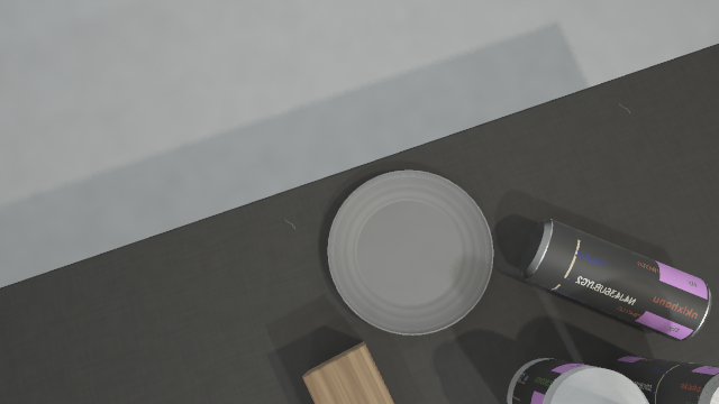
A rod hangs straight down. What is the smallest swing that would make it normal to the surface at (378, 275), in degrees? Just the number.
0

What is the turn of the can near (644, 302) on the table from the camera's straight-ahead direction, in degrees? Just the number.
67

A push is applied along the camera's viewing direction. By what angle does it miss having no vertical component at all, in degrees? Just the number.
77

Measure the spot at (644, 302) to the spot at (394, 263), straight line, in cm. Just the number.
19

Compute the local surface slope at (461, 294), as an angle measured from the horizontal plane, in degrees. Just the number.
22

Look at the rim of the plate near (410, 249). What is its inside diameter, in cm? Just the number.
14

